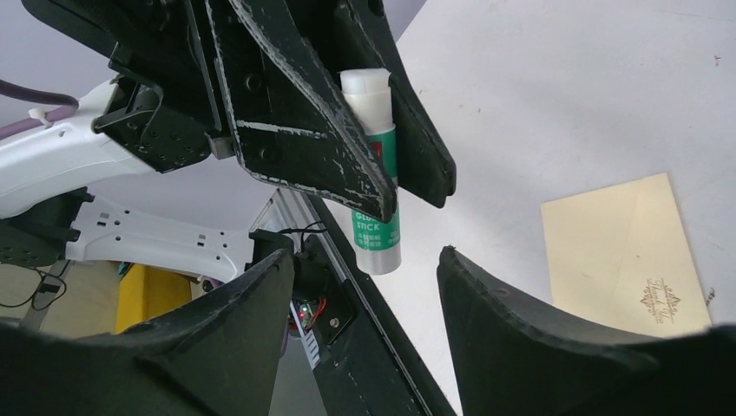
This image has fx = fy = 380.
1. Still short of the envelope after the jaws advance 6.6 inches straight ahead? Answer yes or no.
no
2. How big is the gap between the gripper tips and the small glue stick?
My estimate: 2.5 inches.
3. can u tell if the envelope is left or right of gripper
That's right.
